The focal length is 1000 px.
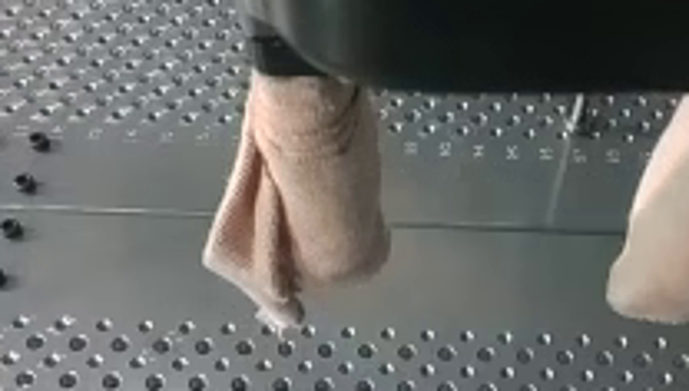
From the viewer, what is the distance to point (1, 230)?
0.548 metres

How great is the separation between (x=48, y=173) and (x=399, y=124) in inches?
7.74

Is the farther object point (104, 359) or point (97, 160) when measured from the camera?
point (97, 160)

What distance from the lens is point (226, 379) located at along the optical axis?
19.51 inches

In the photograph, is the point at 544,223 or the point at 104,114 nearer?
the point at 544,223

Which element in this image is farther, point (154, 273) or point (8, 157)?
point (8, 157)

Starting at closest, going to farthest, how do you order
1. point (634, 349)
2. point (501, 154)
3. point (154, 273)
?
1. point (634, 349)
2. point (154, 273)
3. point (501, 154)

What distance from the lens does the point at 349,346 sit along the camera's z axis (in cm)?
50.5

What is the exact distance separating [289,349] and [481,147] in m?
0.168

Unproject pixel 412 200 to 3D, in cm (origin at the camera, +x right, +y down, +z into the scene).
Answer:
(3.8, 0.3, 56.0)

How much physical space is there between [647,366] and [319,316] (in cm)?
16.8

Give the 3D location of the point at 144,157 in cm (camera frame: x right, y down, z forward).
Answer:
(-11.1, -2.1, 58.1)

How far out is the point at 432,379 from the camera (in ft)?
1.616

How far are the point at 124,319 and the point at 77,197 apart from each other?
8.4cm

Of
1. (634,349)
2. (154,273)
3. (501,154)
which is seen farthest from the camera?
(501,154)

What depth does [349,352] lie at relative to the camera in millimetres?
502

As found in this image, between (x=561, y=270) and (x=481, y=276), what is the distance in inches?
1.71

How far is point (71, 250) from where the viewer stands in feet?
1.783

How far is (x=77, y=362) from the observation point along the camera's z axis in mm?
502

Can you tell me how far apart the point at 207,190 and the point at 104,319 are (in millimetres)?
91

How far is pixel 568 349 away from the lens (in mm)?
501

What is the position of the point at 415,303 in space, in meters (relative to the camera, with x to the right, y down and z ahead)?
(0.037, 0.056, 0.520)

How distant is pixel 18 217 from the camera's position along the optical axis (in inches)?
21.93
